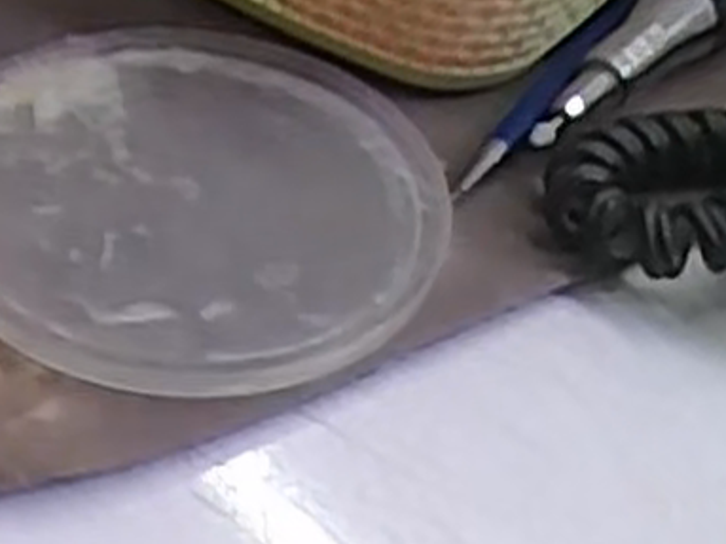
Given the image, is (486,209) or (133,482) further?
(486,209)

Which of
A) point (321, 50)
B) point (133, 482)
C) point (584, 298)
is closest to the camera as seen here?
point (133, 482)

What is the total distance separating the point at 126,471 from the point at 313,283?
0.05 meters

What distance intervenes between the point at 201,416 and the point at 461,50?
11.0 cm

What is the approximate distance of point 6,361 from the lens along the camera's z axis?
26.3 cm

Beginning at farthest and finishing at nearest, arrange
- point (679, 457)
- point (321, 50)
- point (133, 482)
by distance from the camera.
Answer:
point (321, 50) > point (679, 457) > point (133, 482)

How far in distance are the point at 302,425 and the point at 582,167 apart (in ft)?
0.28

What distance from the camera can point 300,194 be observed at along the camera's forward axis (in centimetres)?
30.1

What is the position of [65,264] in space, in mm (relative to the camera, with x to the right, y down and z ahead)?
(-56, -1, 278)

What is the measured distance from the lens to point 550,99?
0.32 meters

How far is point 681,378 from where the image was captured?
294 millimetres

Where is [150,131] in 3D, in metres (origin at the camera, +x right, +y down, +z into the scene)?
(-0.045, -0.030, 0.312)

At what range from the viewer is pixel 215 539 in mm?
245

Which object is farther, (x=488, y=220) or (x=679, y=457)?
(x=488, y=220)

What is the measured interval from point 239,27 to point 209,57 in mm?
13

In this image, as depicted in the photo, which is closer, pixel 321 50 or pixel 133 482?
pixel 133 482

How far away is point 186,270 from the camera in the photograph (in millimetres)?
281

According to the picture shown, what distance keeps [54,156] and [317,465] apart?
0.296ft

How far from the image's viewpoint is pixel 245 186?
0.998 ft

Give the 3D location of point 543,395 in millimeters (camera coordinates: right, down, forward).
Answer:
(33, 23, 281)

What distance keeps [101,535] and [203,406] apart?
32mm

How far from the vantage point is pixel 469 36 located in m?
0.32

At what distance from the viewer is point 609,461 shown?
270 mm
